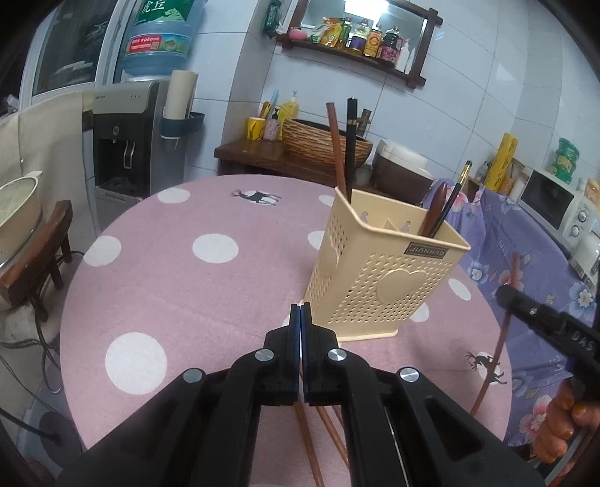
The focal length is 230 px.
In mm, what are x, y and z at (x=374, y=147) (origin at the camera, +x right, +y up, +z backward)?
(394, 555, -1089)

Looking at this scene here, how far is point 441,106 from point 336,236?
127.7 cm

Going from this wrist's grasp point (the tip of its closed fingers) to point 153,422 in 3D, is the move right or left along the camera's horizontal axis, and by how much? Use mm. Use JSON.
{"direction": "left", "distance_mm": 43}

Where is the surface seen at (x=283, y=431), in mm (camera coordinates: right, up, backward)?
(-15, -158, -156)

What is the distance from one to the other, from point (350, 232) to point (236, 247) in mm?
221

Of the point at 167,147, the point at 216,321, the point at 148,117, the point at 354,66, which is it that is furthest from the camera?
the point at 354,66

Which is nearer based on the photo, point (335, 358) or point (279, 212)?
point (335, 358)

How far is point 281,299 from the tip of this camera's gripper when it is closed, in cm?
15.6

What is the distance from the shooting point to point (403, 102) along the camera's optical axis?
93.2 cm

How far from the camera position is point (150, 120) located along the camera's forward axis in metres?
0.52

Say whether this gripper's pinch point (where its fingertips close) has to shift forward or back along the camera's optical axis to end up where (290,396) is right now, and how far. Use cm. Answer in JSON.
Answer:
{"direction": "back", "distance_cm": 6.6}

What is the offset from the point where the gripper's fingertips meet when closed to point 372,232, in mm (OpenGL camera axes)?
(50, 48, -23)

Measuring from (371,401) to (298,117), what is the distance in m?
1.25

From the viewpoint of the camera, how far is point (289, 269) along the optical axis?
13.09 inches

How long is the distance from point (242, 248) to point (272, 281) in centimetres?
7.7

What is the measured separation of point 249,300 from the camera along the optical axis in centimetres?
26.9

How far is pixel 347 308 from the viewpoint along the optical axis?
21.4cm

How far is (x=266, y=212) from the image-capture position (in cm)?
44.5

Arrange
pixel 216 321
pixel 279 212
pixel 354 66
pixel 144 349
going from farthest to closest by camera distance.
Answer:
1. pixel 354 66
2. pixel 279 212
3. pixel 216 321
4. pixel 144 349

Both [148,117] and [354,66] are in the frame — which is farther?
[354,66]

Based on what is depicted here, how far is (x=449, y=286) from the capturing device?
411 millimetres

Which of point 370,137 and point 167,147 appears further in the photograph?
point 370,137

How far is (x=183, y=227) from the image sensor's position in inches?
13.48

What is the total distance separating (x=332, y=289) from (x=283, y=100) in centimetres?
115.7

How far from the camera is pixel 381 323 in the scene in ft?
0.81

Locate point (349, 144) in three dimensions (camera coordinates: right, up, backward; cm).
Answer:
(4.1, 9.0, -17.5)

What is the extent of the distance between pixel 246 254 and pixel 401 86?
118.6 cm
